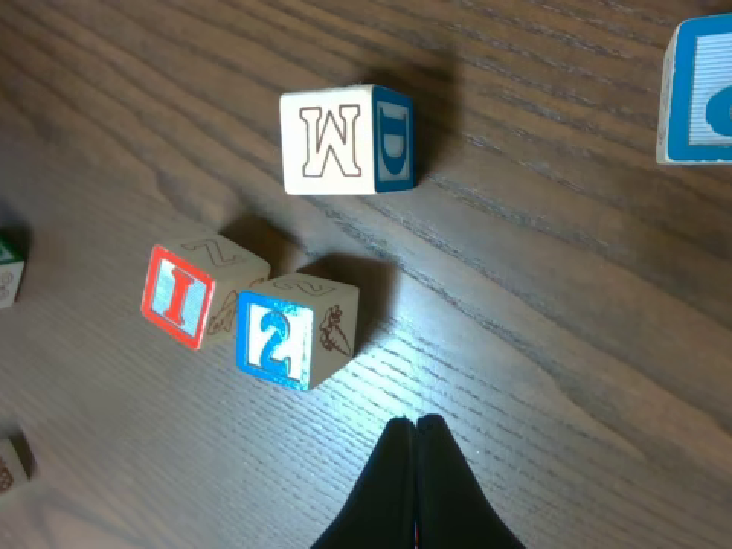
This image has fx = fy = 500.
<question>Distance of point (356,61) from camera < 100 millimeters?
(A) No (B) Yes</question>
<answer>(A)</answer>
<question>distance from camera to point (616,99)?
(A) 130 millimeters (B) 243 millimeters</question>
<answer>(A)</answer>
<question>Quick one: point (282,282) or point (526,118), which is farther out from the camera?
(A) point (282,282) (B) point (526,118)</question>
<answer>(A)</answer>
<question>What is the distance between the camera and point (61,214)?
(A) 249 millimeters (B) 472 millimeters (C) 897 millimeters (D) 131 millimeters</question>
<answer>(A)</answer>
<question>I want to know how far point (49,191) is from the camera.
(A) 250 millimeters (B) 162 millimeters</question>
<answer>(A)</answer>
